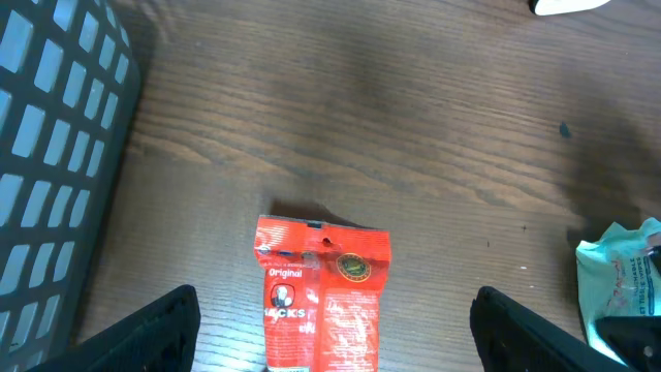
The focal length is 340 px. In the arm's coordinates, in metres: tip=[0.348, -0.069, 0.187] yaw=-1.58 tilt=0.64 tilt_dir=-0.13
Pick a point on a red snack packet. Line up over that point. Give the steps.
Red snack packet: pixel (324, 261)
Where the gripper would land: (310, 269)
Error right in the picture ≈ 0.011 m
Error up in the picture ≈ 0.005 m
Picture right, in the arm's axes = (cos(yaw), sin(yaw)) = (cos(-1.58), sin(-1.58)) = (-0.009, -1.000)
Picture up, in the arm's axes = (-sin(yaw), cos(yaw)) = (1.000, -0.009)
Move = error right × picture right + error up × picture up = 0.011 × (-0.009, -1.000) + 0.005 × (1.000, -0.009) = (0.005, -0.011) m
Goal = tip + move = (0.348, -0.069) + (0.005, -0.011) = (0.353, -0.080) m
Distance to move = √(0.005² + (-0.011)²) = 0.012 m
Lined up before the move (within 0.02 m)? 0.012 < 0.02, so yes
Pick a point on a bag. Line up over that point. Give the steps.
Bag: pixel (618, 273)
Where the gripper would land: (310, 269)
Error right in the picture ≈ 0.243 m
Error up in the picture ≈ -0.002 m
Picture right, in the arm's axes = (cos(yaw), sin(yaw)) = (cos(-1.58), sin(-1.58)) = (-0.009, -1.000)
Picture up, in the arm's axes = (-sin(yaw), cos(yaw)) = (1.000, -0.009)
Move = error right × picture right + error up × picture up = 0.243 × (-0.009, -1.000) + (-0.002) × (1.000, -0.009) = (-0.004, -0.243) m
Goal = tip + move = (0.348, -0.069) + (-0.004, -0.243) = (0.344, -0.312) m
Distance to move = √((-0.004)² + (-0.243)²) = 0.243 m
Lined up before the move (within 0.02 m)? 0.243 ≥ 0.02, so no
